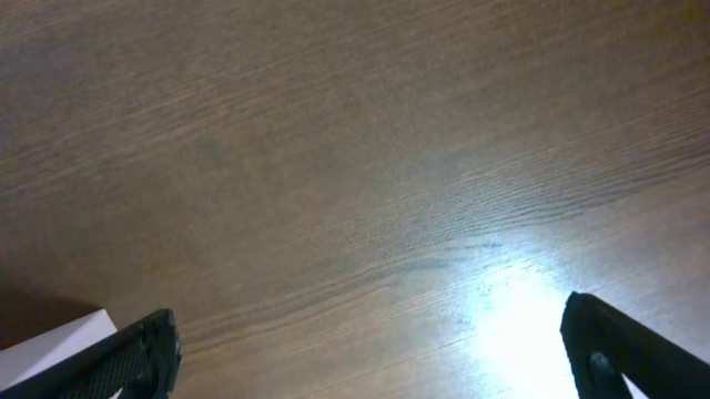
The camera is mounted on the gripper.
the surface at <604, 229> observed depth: 316 mm
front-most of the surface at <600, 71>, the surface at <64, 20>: The surface at <64, 20>
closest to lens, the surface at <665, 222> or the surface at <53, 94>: The surface at <53, 94>
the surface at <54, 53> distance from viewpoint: 255 mm
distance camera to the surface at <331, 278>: 303 mm
